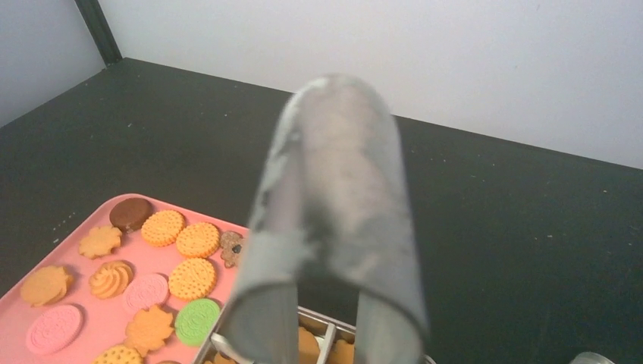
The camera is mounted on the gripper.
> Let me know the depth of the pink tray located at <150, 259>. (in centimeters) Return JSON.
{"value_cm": 36.2}
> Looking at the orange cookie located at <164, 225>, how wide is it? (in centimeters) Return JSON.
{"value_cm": 4.7}
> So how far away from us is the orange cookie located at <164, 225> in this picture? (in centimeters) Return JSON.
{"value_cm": 38.1}
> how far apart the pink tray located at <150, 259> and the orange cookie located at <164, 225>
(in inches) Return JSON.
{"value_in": 1.6}
